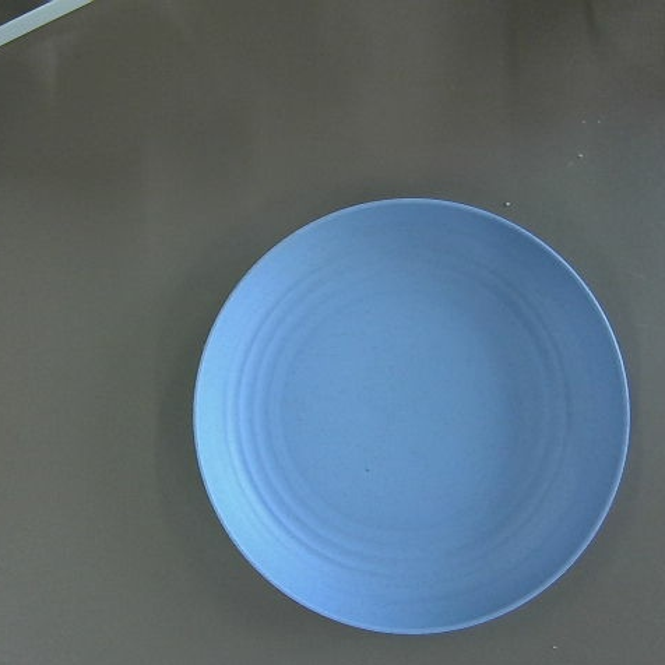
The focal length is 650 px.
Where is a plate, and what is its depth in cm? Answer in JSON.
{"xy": [411, 411], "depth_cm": 36.2}
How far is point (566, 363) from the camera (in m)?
0.352
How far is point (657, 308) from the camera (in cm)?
36.4
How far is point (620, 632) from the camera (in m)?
0.360
